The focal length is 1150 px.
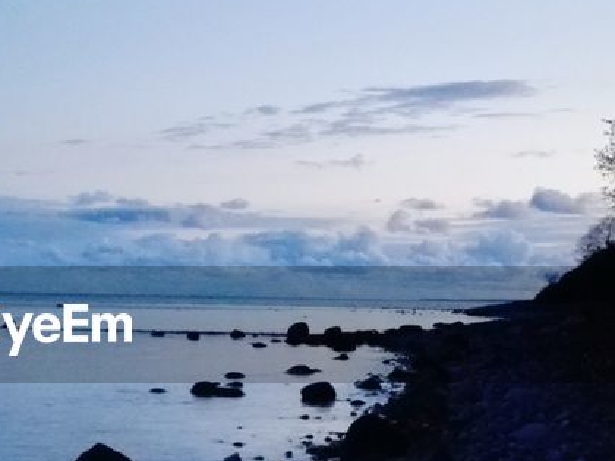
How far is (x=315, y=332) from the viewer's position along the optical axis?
259 feet

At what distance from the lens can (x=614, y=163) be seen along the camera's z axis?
71345 mm

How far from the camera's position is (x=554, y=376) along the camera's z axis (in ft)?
93.7

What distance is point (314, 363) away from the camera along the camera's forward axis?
49893 millimetres

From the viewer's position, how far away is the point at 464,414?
2466cm

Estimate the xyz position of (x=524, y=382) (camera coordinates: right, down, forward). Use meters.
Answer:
(5.29, 3.75, 28.29)

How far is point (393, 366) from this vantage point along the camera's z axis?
4708 cm

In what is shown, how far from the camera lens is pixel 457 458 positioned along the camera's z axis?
1833 centimetres

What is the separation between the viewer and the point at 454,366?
132 ft

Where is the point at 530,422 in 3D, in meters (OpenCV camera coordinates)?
(3.90, 3.39, 20.25)

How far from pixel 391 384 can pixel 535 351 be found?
5.20m

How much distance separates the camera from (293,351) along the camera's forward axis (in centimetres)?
5852

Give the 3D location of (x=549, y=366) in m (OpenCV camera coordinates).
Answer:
(6.67, 3.81, 32.10)
